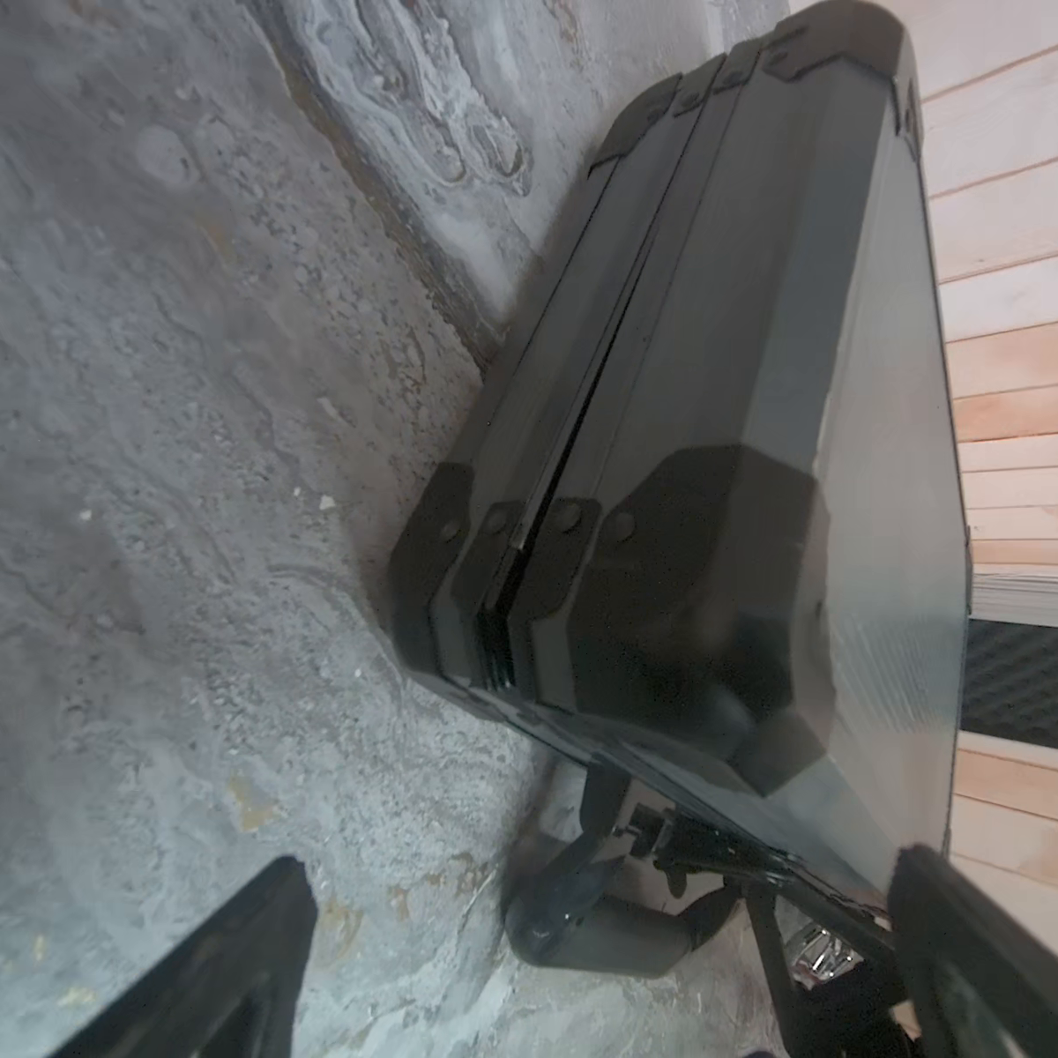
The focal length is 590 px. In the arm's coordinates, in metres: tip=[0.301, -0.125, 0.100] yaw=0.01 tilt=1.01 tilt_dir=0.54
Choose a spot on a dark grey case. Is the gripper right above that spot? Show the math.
Dark grey case: at (733, 367)
Where the gripper would land: (321, 758)
Error right in the picture ~ 0.038 m
Error up in the picture ~ 0.083 m
Picture right, in the arm's axes = (cos(yaw), sin(yaw)) = (cos(0.01), sin(0.01)) = (1.000, 0.010)
Picture up, in the arm's axes = (-sin(yaw), cos(yaw)) = (-0.010, 1.000)
Move = error right * picture right + error up * picture up = 0.038 * (1.000, 0.010) + 0.083 * (-0.010, 1.000) = (0.037, 0.083) m
Goal = tip + move = (0.301, -0.125) + (0.037, 0.083) = (0.338, -0.042) m
Distance to move = sqrt(0.037**2 + 0.083**2) = 0.091 m
Lined up (within 0.02 m)? 0.091 >= 0.02, so no
